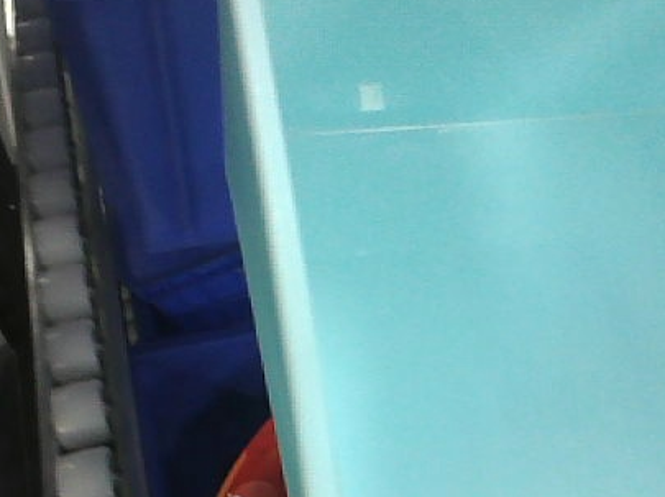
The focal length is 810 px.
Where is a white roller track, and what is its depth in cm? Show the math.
Position in the image: (73, 432)
Endpoints: (45, 344), (98, 338)
Apparent size = √((98 − 45)² + (344 − 338)²) = 53 px
Real size ≈ 2.7 cm
Distance = focal length × real size / apparent size = 810 × 2.7 / 53 = 41.3 cm
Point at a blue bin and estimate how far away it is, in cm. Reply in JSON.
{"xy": [582, 317], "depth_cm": 22.8}
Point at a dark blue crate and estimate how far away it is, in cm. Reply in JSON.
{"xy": [171, 235], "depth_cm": 46.1}
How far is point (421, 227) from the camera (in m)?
0.23
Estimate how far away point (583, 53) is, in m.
0.23
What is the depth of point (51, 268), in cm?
45.6
